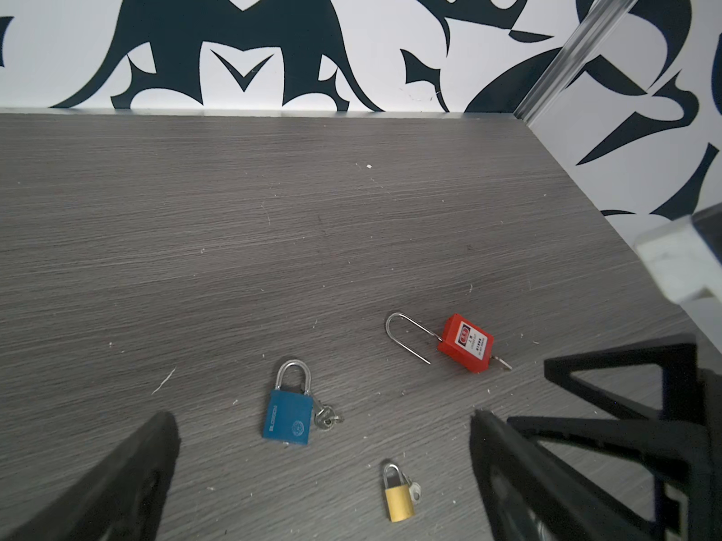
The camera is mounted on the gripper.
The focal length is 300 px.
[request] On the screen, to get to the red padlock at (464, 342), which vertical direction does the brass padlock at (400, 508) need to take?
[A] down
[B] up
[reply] B
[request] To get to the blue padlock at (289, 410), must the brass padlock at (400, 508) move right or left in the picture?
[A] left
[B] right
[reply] A
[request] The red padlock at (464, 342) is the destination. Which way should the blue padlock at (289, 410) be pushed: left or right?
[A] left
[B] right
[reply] B
